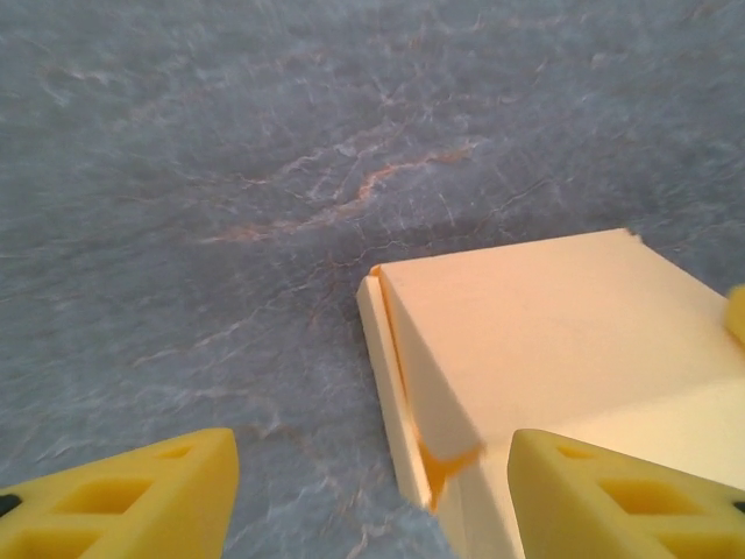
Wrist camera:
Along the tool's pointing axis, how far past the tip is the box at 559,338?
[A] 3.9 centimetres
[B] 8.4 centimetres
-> [B]
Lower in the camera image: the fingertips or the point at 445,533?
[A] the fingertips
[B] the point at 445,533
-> [B]
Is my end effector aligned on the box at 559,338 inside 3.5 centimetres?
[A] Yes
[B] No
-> [B]
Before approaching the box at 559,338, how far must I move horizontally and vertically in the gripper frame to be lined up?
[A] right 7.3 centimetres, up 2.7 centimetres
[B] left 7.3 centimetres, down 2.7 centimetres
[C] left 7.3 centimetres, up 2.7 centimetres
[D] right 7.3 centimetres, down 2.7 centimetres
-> [D]
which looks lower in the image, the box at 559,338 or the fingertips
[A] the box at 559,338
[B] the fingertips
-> [B]
